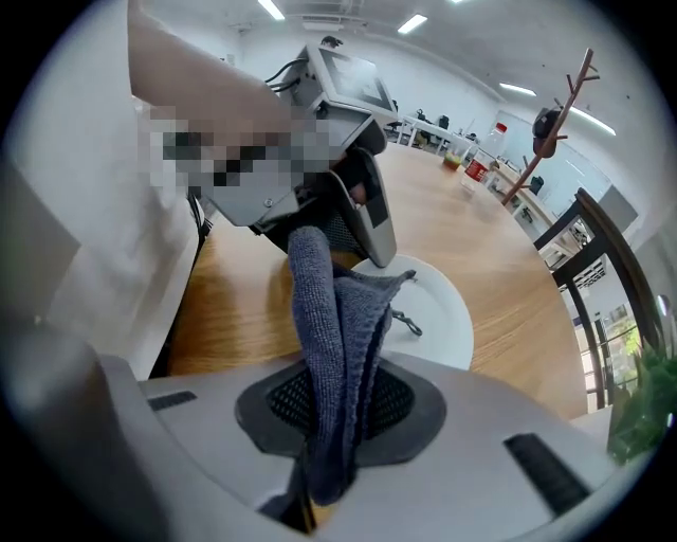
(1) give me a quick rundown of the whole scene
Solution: A wrist or hand-held camera looks over a wooden table in a bright, white-walled room with ceiling lights. A blue-grey cloth is in front of a white plate, and a person's arm is next to a grey device with a screen. Further back there are a bottle with a red label, a wooden coat stand, a dark chair and more desks.
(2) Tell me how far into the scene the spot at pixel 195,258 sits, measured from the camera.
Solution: Somewhere near 6.0 inches.
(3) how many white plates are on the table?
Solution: There is one white plate on the table.
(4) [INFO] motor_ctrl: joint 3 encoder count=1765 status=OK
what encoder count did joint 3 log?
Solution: Joint 3 logged an encoder count of 1765.
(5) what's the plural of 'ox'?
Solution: Oxen
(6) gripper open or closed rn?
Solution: Closed on the cloth
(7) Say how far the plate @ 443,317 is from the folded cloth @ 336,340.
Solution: I'd say 5.2 inches.
